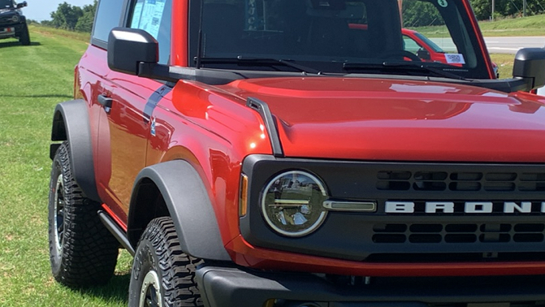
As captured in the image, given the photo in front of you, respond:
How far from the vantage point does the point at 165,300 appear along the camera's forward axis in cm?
343

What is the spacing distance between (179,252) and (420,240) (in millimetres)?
903

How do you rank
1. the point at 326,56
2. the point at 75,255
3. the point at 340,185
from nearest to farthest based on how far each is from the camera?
the point at 340,185
the point at 326,56
the point at 75,255

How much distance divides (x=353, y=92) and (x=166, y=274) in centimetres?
107

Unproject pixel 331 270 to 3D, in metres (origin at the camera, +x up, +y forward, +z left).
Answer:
(-0.39, 3.11, -0.19)

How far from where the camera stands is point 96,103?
557 centimetres

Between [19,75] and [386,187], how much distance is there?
23890mm

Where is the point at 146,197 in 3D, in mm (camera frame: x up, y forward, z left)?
(-194, 4166, 551)

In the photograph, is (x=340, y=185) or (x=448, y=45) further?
(x=448, y=45)

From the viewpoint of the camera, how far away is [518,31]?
60.6 metres

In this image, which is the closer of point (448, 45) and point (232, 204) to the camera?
point (232, 204)

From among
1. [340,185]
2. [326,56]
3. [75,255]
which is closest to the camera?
[340,185]

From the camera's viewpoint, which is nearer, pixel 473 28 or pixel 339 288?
pixel 339 288

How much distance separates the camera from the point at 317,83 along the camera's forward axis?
4055 mm

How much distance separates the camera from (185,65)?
14.4ft

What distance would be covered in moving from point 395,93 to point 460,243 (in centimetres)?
91

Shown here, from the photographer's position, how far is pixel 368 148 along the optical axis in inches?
122

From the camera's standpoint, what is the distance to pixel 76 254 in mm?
5654

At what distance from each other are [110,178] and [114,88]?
49 centimetres

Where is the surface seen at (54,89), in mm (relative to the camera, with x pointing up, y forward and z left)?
(1431, 21532, 4902)

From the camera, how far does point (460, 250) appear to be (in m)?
3.17

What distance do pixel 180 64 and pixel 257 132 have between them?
1.33 m

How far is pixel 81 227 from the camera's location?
558cm
